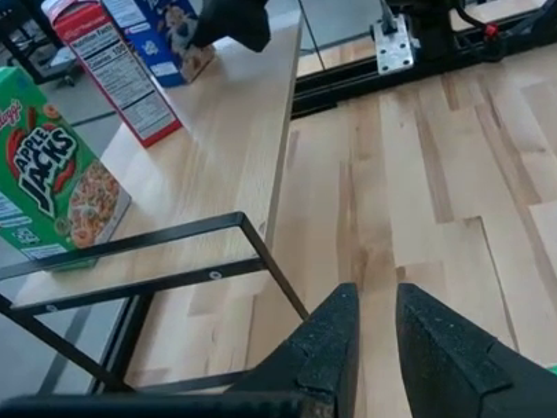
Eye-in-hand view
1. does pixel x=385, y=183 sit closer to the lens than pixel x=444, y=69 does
yes
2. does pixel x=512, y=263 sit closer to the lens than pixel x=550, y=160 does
yes
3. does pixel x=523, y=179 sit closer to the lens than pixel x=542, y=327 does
no
